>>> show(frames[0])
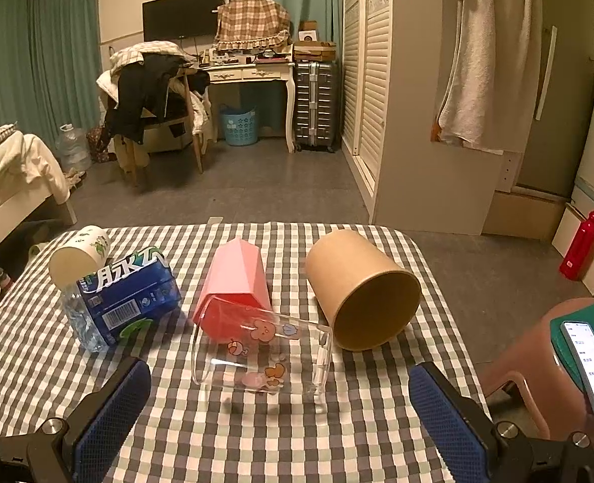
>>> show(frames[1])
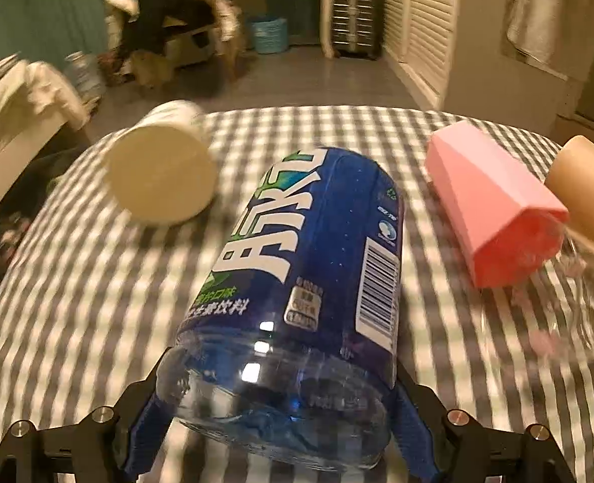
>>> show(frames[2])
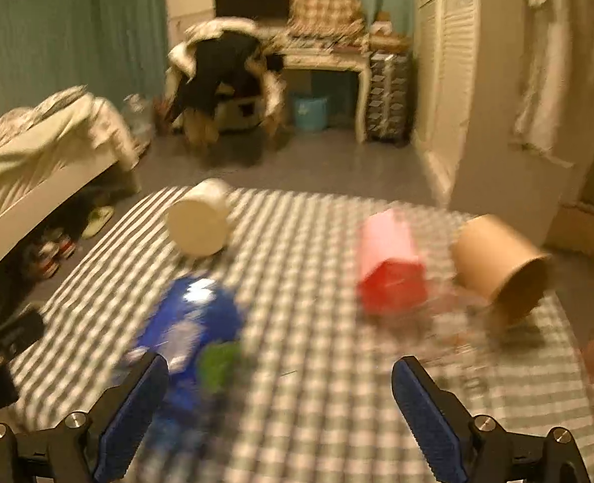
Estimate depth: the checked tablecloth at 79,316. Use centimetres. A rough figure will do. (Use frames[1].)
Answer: ~15 cm
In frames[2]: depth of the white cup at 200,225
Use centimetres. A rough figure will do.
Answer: ~31 cm
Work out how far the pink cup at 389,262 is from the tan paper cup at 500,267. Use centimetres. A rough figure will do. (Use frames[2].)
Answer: ~10 cm
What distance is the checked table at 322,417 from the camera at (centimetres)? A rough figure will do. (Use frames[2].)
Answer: ~19 cm
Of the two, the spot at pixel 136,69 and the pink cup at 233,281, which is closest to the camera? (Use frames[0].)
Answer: the pink cup at 233,281
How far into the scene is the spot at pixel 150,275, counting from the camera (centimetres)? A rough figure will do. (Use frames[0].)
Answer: ~26 cm
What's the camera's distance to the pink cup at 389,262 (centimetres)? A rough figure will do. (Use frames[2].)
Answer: ~24 cm
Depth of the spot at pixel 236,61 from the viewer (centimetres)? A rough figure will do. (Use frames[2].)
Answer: ~140 cm
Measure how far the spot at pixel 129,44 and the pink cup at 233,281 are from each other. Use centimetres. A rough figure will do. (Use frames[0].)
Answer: ~312 cm
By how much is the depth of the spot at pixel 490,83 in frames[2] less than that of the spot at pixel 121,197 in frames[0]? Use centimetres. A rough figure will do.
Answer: 81 cm
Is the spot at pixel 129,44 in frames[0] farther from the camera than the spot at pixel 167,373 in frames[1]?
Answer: yes
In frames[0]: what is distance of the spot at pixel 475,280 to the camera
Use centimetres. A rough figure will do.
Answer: ~116 cm
